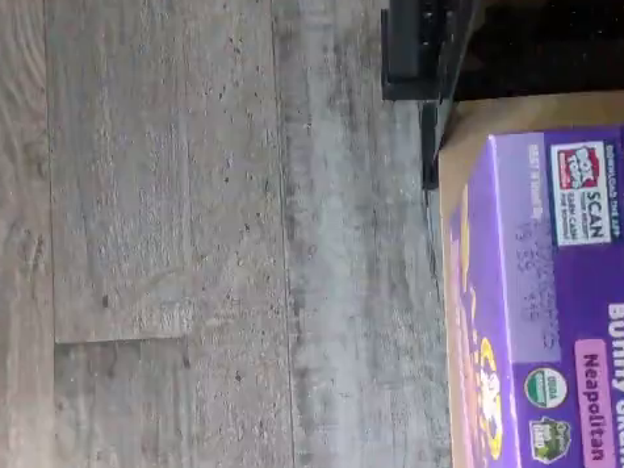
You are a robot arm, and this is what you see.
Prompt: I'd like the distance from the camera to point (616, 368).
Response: Somewhere near 18.7 cm.

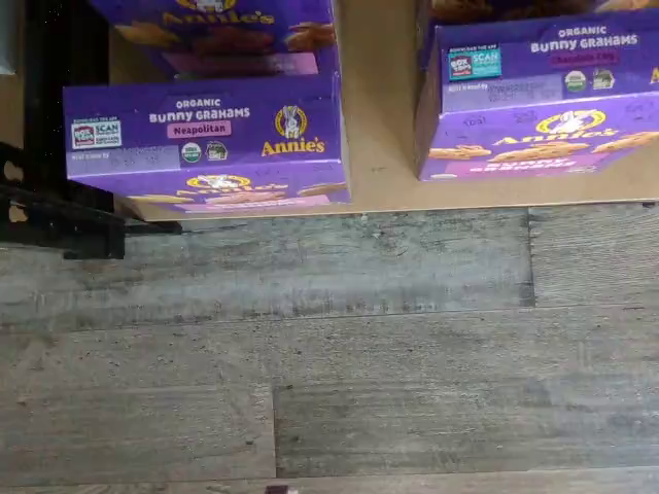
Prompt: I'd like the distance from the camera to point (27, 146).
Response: Somewhere near 45.2 cm.

